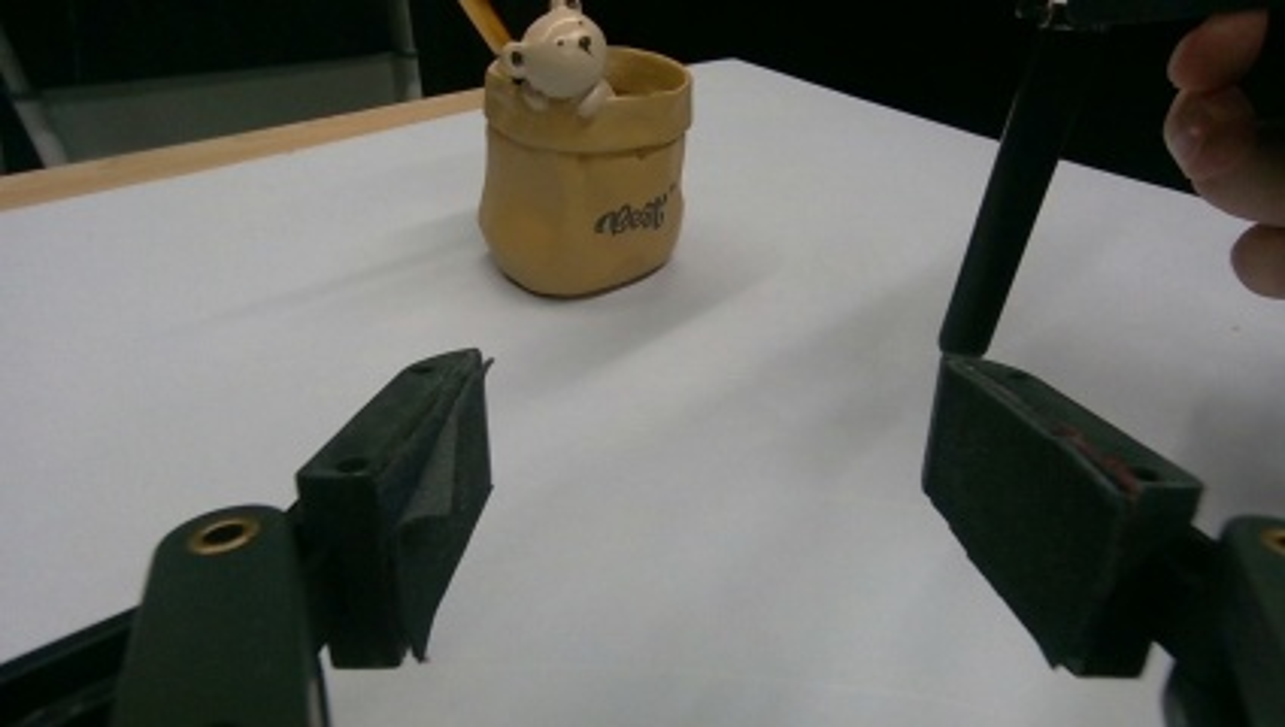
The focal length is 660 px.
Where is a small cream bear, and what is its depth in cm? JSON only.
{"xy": [556, 62], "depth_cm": 20.3}
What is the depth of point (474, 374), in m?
0.095
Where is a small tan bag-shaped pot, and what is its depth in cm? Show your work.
Position in the image: (583, 189)
Opposite edges: (488, 166), (678, 175)
Size in the image = sqrt((678 - 488)**2 + (175 - 166)**2) = 190 px
Real size ~ 7.3 cm
Depth = focal length * real size / size in the image = 660 * 7.3 / 190 = 25.4 cm
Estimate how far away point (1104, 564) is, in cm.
6.7
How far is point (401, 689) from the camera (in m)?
0.141
